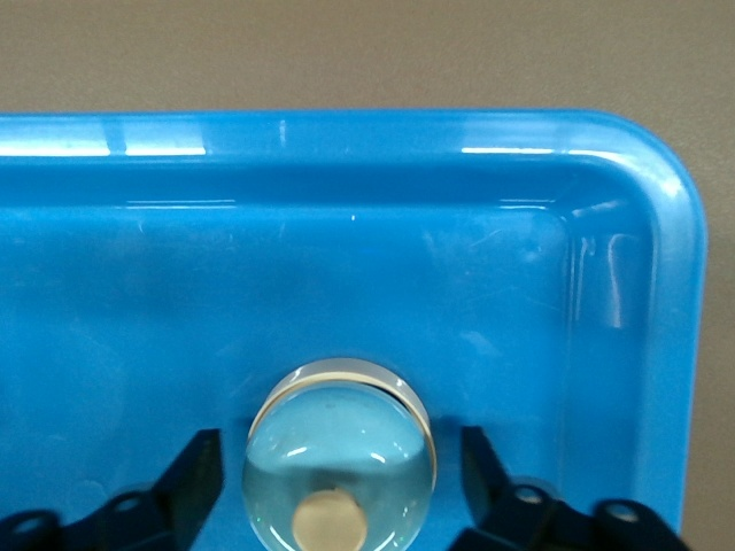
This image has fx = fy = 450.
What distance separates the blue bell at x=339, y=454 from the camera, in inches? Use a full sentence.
The estimated depth of the blue bell at x=339, y=454 from the camera is 4.8 in.
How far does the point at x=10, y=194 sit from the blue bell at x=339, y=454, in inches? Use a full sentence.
The Euclidean distance from the blue bell at x=339, y=454 to the point at x=10, y=194 measures 5.3 in.
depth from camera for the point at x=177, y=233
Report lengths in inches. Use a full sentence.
Relative to the camera, the point at x=177, y=233 sits at a depth of 5.9 in.
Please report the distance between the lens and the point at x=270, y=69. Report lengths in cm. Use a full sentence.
The point at x=270, y=69 has a depth from the camera of 14.7 cm.
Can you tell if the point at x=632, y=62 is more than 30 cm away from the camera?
Nope
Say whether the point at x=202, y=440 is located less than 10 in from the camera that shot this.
Yep
